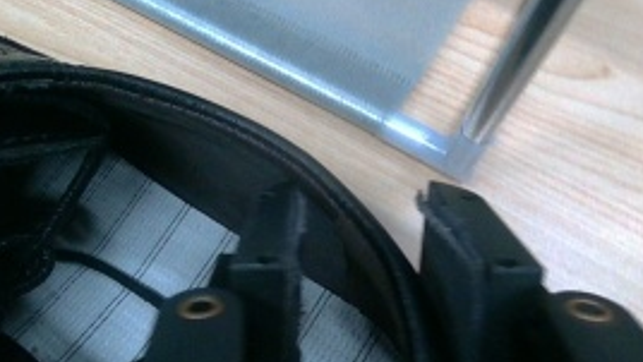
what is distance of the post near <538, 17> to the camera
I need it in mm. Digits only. 115
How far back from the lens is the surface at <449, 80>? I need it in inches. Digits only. 8.0
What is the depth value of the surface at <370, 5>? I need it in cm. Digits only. 21.3
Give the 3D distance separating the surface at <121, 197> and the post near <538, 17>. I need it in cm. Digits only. 13.4
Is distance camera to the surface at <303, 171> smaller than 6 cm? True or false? False
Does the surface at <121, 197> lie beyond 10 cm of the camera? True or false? True
